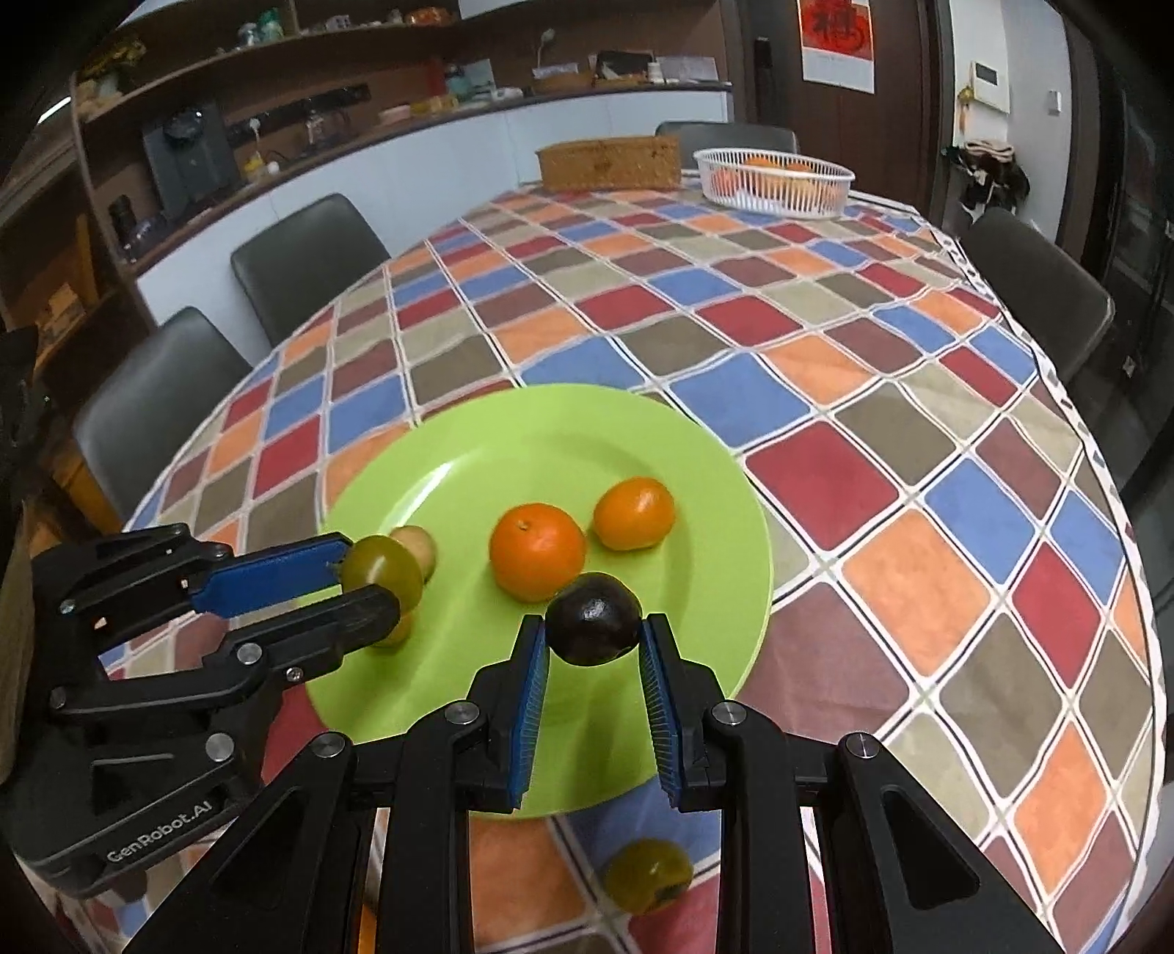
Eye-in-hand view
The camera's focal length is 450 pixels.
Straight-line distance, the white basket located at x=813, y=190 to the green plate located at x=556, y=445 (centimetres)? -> 59.6 centimetres
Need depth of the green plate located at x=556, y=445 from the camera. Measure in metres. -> 0.239 metres
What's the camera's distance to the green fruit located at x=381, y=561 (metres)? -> 0.128 metres
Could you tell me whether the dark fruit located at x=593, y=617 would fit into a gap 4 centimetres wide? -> Yep
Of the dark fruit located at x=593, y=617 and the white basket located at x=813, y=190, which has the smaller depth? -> The dark fruit
